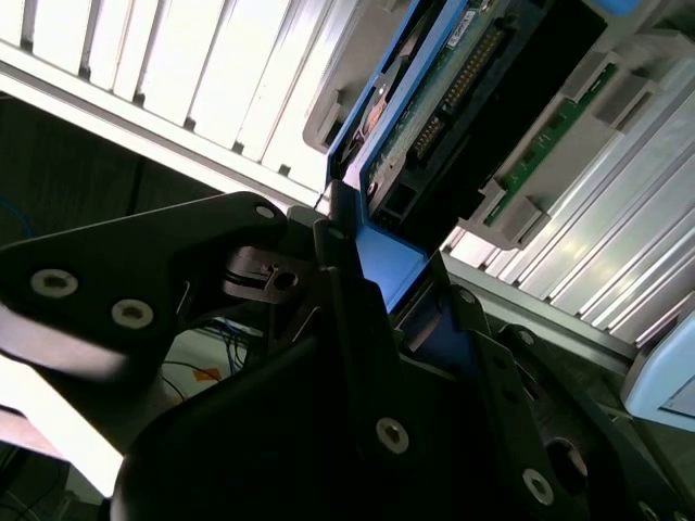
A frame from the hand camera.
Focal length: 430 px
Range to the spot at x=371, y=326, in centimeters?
8.5 cm.
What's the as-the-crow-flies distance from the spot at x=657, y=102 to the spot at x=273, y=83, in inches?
11.2 in.
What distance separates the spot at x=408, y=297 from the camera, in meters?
0.140 m.
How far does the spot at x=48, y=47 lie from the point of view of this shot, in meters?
0.300 m.
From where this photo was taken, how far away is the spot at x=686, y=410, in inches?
17.2 in.
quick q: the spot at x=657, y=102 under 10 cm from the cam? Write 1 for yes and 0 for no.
0
